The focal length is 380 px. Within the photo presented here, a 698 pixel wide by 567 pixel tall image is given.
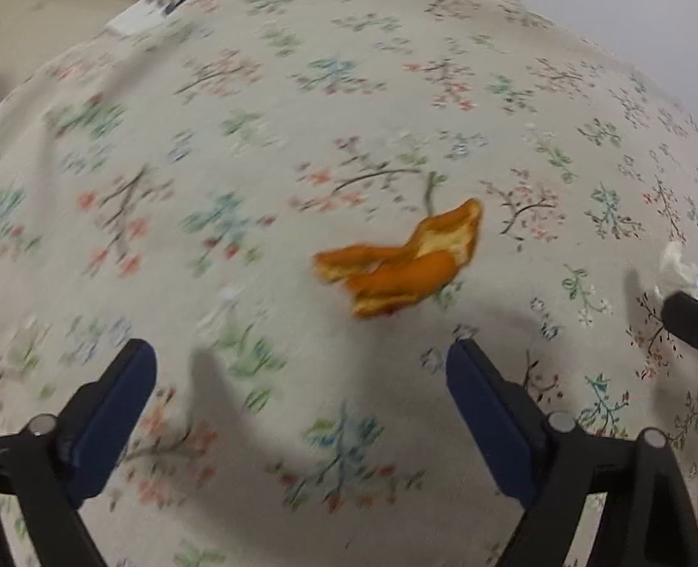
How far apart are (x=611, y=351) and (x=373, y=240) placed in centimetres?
13.9

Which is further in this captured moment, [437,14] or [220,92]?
[437,14]

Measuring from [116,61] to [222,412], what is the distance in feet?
0.701

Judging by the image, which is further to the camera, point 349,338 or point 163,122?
point 163,122

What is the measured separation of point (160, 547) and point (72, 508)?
0.093 m

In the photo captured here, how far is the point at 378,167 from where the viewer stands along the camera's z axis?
7.38 inches

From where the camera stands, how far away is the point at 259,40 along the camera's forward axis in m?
0.217

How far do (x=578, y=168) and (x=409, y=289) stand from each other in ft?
0.530

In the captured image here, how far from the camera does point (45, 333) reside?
12.6 centimetres

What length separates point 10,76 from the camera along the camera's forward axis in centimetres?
66.5

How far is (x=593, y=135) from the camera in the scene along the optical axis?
228mm

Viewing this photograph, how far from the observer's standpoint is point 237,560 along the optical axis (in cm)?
11.1

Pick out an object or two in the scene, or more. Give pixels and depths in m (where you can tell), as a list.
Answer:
- floral bedspread (254, 149): 0.180 m
- tissue (680, 267)
- orange peel (400, 267): 0.150 m

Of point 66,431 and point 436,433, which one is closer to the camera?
point 66,431

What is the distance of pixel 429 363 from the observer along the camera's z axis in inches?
5.86

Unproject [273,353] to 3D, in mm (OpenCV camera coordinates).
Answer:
(-28, 27, 142)

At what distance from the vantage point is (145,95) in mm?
182

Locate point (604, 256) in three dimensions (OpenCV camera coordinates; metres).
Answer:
(0.151, -0.011, 0.187)
